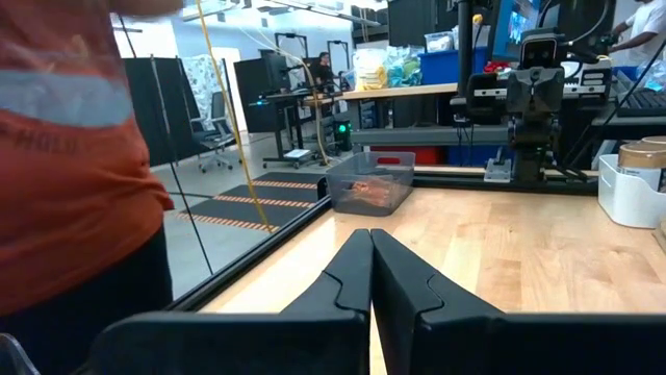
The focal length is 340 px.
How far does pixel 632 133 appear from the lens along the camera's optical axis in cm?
95.1

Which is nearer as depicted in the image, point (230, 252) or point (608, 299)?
point (608, 299)

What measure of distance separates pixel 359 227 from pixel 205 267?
198.2 cm

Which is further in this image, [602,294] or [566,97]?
[566,97]

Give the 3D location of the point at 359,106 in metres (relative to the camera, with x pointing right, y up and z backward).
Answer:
(0.179, 0.632, -2.548)

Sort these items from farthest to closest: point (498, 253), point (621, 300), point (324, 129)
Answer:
point (324, 129), point (498, 253), point (621, 300)

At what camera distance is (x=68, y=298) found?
1.360 ft

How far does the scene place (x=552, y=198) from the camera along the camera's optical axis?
63.5cm

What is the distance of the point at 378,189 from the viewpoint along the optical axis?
2.045ft

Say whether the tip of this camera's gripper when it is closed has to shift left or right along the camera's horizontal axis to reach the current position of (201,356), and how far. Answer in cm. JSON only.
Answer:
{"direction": "left", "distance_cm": 2.4}

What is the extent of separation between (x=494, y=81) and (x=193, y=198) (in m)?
3.795

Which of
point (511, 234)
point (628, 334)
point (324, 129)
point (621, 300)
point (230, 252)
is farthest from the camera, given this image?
point (324, 129)

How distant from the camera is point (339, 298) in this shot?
6.3 centimetres

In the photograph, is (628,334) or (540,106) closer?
(628,334)

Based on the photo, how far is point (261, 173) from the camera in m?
4.646

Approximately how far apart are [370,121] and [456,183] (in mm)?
2003

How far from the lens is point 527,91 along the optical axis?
47.4cm

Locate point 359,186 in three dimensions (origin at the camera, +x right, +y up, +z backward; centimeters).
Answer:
(4.5, 0.7, -63.8)

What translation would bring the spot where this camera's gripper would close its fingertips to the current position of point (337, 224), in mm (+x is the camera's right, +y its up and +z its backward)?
(-7, -43, -515)

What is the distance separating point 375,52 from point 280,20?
3.533 meters

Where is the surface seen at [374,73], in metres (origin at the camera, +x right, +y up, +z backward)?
(0.274, 0.837, -2.409)

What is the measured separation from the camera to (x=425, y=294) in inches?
2.54

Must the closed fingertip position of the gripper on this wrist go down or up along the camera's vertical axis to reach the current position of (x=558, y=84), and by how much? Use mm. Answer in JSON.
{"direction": "up", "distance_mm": 167}

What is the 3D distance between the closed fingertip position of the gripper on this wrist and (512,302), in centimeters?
33.5

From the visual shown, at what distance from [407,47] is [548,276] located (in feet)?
8.077

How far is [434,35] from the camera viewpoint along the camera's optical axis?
8.328ft

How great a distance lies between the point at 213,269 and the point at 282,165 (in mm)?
2887
